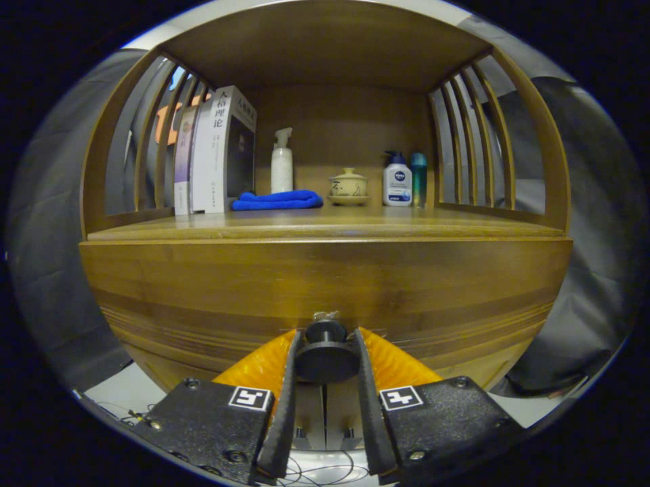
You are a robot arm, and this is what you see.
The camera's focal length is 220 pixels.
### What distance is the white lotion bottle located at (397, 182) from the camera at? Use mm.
420 millimetres

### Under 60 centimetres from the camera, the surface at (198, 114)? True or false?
true

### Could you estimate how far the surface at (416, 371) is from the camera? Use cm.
7.9 centimetres

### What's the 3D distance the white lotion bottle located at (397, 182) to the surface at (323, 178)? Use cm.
15.7 centimetres

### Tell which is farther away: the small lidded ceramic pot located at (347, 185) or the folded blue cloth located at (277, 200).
the small lidded ceramic pot

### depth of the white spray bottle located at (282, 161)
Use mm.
403 millimetres

